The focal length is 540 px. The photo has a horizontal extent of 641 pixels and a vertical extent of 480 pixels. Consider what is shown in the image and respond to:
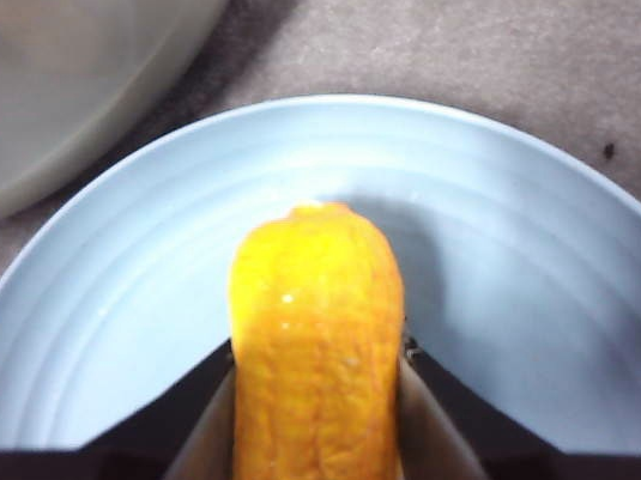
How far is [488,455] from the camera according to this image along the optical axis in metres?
0.080

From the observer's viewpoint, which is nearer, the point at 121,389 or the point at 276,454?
the point at 276,454

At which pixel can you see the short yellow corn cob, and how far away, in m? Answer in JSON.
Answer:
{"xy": [315, 356], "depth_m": 0.099}

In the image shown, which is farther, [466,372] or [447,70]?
[447,70]

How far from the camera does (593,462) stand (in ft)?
0.192

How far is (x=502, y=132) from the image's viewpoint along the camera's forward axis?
0.401 ft

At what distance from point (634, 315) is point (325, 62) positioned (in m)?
0.108

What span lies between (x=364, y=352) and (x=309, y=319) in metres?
0.012

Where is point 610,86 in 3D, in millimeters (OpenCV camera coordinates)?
(75, -40, 142)

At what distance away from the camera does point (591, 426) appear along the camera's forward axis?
122 mm

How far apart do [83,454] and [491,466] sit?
5.4 cm

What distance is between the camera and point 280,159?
0.475 ft

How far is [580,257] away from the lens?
12.5 cm

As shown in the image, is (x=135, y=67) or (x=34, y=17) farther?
(x=135, y=67)

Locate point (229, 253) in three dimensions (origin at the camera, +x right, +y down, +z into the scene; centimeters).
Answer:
(-2.6, 0.4, 15.1)

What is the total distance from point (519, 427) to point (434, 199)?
65 millimetres

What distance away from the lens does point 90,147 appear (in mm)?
147

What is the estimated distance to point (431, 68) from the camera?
0.512ft
